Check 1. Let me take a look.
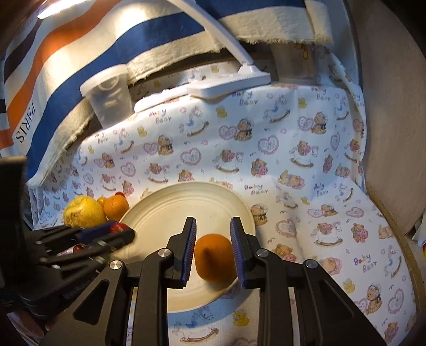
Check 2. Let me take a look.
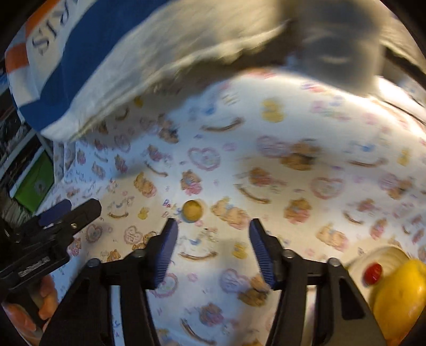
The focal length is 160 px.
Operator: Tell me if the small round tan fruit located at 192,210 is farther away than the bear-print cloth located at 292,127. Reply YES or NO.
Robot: YES
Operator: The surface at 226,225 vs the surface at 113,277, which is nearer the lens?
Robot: surface at 113,277
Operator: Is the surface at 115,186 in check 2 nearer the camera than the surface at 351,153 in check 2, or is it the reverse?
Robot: surface at 351,153 in check 2
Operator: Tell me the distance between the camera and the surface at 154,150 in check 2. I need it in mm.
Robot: 192
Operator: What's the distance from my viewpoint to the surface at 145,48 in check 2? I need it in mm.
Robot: 69
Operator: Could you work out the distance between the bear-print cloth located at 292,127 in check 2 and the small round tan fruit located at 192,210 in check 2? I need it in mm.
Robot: 129
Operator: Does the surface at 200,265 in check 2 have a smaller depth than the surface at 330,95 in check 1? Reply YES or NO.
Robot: YES
